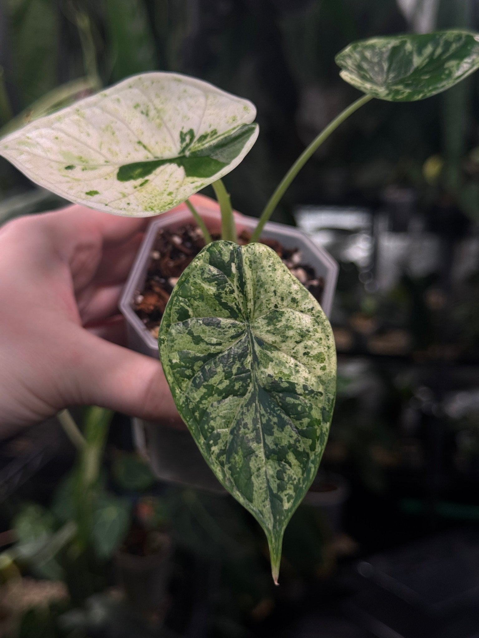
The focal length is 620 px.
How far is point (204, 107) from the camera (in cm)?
17.0
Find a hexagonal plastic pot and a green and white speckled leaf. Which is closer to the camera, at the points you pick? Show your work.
Hexagonal plastic pot: pixel (157, 435), depth ≈ 24.1 cm
Green and white speckled leaf: pixel (250, 376), depth ≈ 15.1 cm
Compare the depths: 15.1 < 24.1
Answer: green and white speckled leaf
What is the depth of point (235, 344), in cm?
15.5
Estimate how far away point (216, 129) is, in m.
0.169
